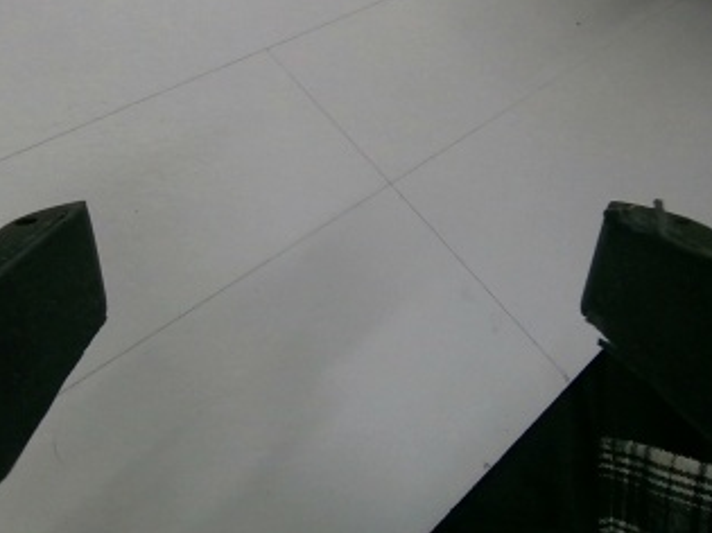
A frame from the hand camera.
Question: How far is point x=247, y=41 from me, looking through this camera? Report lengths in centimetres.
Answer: 23.5

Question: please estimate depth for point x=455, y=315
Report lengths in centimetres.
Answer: 20.0

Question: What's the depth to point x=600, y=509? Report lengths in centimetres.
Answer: 18.4

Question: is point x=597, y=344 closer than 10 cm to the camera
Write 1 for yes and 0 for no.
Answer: 0

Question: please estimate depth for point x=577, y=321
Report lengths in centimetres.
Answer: 21.4

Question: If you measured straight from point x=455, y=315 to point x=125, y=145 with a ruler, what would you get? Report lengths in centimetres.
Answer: 15.1

